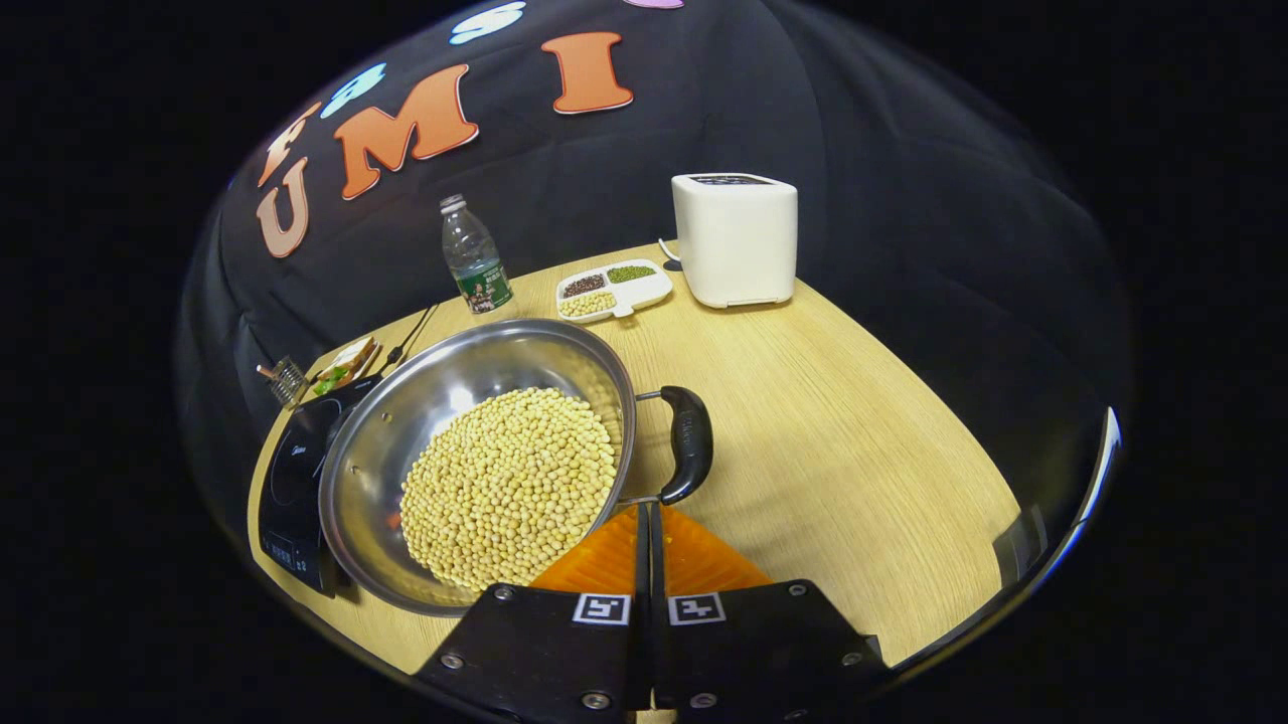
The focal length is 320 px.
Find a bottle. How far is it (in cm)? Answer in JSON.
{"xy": [471, 256], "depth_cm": 30.3}
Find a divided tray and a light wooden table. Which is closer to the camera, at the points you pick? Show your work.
Divided tray: at (614, 290), depth ≈ 41.5 cm
Light wooden table: at (844, 441), depth ≈ 20.1 cm
Compare the depths: 20.1 < 41.5
Closer to the camera: light wooden table
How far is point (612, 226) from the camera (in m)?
0.616
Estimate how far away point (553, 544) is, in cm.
16.4
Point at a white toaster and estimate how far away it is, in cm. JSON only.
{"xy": [735, 238], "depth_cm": 29.8}
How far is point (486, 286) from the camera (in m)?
0.327
